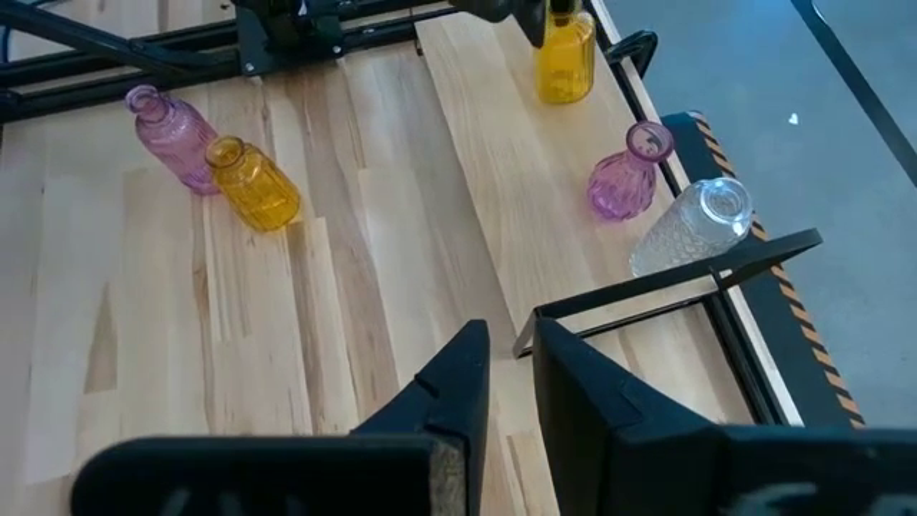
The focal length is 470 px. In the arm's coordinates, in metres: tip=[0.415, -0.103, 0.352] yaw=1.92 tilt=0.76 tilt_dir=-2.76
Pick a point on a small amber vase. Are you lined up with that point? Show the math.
Small amber vase: at (260, 191)
Spot straight below the gripper: (489, 424)
Offset right in the image: about -0.224 m
Offset up in the image: about 0.209 m
Image right, in the arm's axes = (cos(yaw), sin(yaw)) = (cos(1.92), sin(1.92)) = (-0.342, 0.940)
Image up, in the arm's axes = (-sin(yaw), cos(yaw)) = (-0.940, -0.342)
Move = offset right * image right + offset up * image up = -0.224 * (-0.342, 0.940) + 0.209 * (-0.940, -0.342) = (-0.120, -0.282) m
Target = tip + move = (0.415, -0.103) + (-0.120, -0.282) = (0.295, -0.385) m
Length of the move = sqrt((-0.120)^2 + (-0.282)^2) = 0.306 m
Lined up (within 0.02 m)? 0.306 >= 0.02, so no
